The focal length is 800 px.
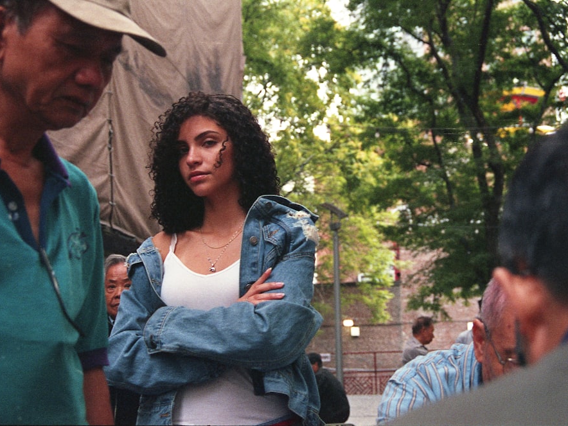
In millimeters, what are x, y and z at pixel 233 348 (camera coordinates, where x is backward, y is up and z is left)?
(-2125, -359, 134)

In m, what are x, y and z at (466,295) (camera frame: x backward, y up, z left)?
(-17.09, -1.77, -3.90)

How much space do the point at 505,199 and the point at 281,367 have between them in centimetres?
128

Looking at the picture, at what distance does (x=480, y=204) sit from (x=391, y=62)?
3.74 m

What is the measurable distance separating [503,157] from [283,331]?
44.9 feet

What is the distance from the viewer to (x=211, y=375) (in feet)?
7.22

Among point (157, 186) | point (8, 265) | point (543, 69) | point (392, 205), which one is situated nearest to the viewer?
point (8, 265)

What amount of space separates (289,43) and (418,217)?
231 inches

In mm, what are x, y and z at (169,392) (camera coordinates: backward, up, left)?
(-2205, -493, 315)

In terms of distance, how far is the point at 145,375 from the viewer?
7.16 ft

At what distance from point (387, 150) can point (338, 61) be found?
90.9 inches

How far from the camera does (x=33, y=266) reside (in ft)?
4.73

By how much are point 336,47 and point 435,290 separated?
18.5ft

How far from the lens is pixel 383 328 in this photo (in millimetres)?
41729

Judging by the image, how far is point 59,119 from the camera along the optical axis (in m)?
1.50

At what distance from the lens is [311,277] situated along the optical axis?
2380 millimetres

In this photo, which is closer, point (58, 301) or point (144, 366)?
point (58, 301)

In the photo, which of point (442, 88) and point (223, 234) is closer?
point (223, 234)

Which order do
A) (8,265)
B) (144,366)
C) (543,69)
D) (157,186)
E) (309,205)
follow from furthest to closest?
(309,205) → (543,69) → (157,186) → (144,366) → (8,265)

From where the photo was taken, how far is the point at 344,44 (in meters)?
17.1

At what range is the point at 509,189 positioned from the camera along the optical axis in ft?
3.46

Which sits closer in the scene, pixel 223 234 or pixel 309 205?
pixel 223 234

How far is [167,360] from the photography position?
2.19 meters
